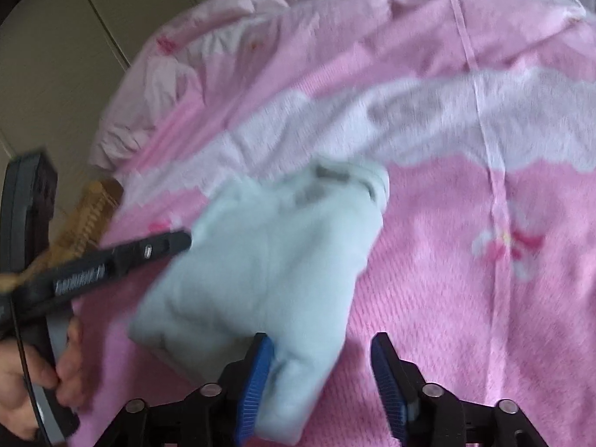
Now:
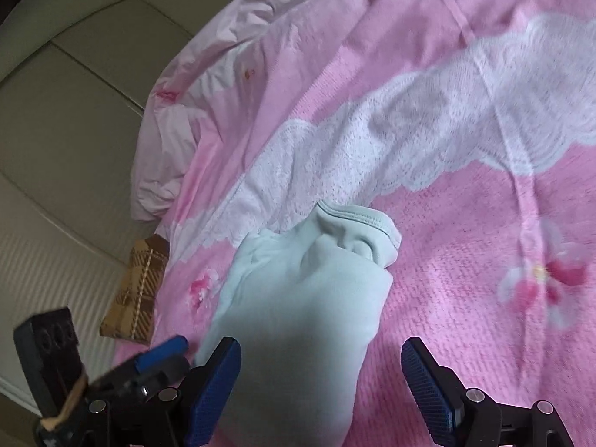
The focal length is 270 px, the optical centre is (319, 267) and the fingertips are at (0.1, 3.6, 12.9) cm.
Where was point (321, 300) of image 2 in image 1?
[316, 229]
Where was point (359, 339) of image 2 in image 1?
[352, 263]
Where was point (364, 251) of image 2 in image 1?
[364, 192]
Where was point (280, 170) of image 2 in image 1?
[270, 132]
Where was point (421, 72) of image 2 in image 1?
[425, 81]
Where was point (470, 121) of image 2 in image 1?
[458, 127]
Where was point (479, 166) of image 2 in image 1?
[462, 157]
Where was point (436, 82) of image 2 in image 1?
[438, 92]
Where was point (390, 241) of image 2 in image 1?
[382, 196]
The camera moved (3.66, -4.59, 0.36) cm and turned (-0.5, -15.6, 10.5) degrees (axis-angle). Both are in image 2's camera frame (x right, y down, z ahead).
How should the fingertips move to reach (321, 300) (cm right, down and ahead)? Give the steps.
In image 1: (316, 229)
Lens distortion: small
Without the rotation = (316, 229) rotated by (0.5, 15.6, -10.5) degrees = (383, 220)
Disparity in y = 220 − 300 = -80 px
Pixels from centre = 220 − 267 = -47 px
Depth = (focal length × move down − pixels from centre × move ahead) / disparity = (270 × (-4.59) − (-47) × 0.36) / (-80) = (-1239.3 − (-16.92)) / (-80) = -1222.38 / (-80) = 15.3 cm
Right of the camera = (x − centre x) × depth / focal length = (321 − 319) × 15.3 / 270 = 0.1 cm
Down from the camera = (y − centre y) × depth / focal length = (300 − 267) × 15.3 / 270 = 1.9 cm
From the fingertips = (right, down, depth) − fingertips = (0.1, 1.9, 15.3) − (0.1, 3.6, 12.9) = (0.0, -1.7, 2.4) cm
Between the fingers? no
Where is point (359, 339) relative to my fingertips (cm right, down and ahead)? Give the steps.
In image 1: (352, 263)
Lens distortion: small
Without the rotation = (352, 263) rotated by (0.5, 15.6, -10.5) degrees = (429, 247)
Disparity in y = 247 − 339 = -92 px
Pixels from centre = 247 − 267 = -20 px
Depth = (focal length × move down − pixels from centre × move ahead) / disparity = (270 × (-4.59) − (-20) × 0.36) / (-92) = (-1239.3 − (-7.2)) / (-92) = -1232.1 / (-92) = 13.4 cm
Right of the camera ≈ 2.1 cm
Down from the camera ≈ 3.7 cm
From the fingertips = (right, down, depth) − fingertips = (2.1, 3.7, 13.4) − (0.1, 3.6, 12.9) = (2.0, 0.1, 0.5) cm
Between the fingers? yes
